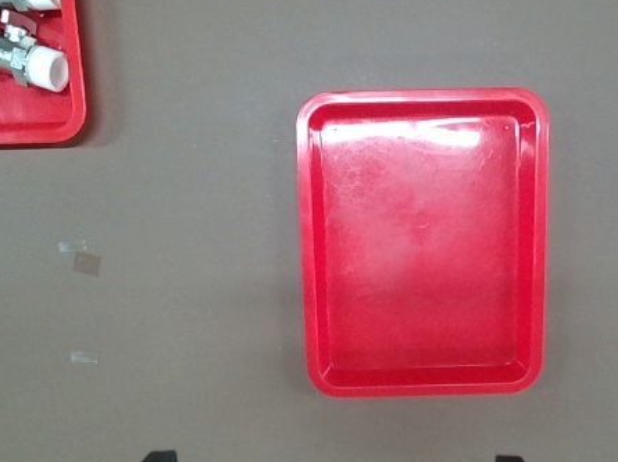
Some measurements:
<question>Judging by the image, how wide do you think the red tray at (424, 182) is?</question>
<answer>~263 millimeters</answer>
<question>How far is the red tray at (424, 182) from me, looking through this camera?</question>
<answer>~594 millimeters</answer>
